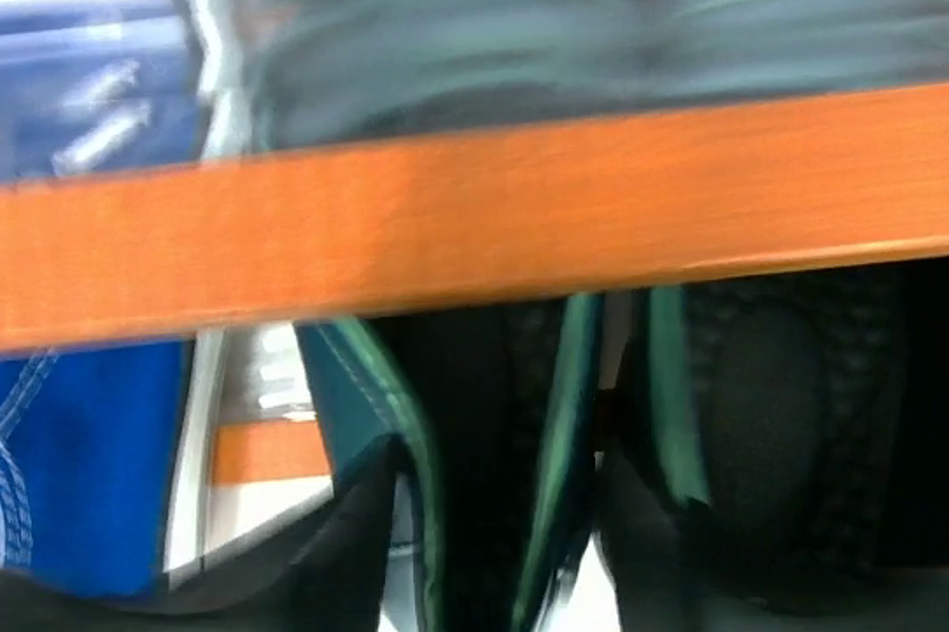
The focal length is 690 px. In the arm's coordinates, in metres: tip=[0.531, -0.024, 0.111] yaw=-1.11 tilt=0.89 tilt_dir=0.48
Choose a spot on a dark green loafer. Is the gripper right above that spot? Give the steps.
Dark green loafer: pixel (494, 548)
Where the gripper would land: (497, 460)
Gap right in the image ~ 0.000 m
Gap up in the image ~ -0.016 m
Image right, in the arm's axes = (cos(yaw), sin(yaw)) = (cos(-1.11), sin(-1.11)) = (0.445, -0.896)
Image up, in the arm's axes = (-sin(yaw), cos(yaw)) = (0.896, 0.445)
Move = gap right * image right + gap up * image up = 0.000 * (0.445, -0.896) + (-0.016) * (0.896, 0.445) = (-0.014, -0.007) m
Goal = tip + move = (0.531, -0.024) + (-0.014, -0.007) = (0.517, -0.031) m
Length of the move = sqrt((-0.014)**2 + (-0.007)**2) = 0.016 m
Lined up (within 0.02 m)? 0.016 < 0.02, so yes
